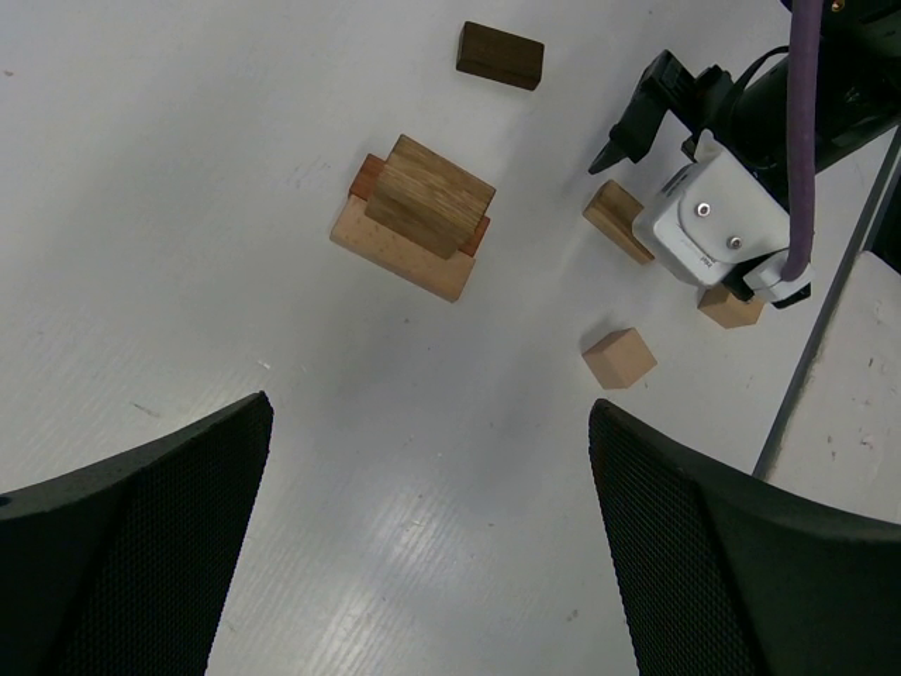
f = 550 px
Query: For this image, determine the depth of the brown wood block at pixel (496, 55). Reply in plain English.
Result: Its depth is about 37.9 cm.
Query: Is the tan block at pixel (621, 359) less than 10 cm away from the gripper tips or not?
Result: no
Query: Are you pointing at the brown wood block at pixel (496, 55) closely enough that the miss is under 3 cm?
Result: no
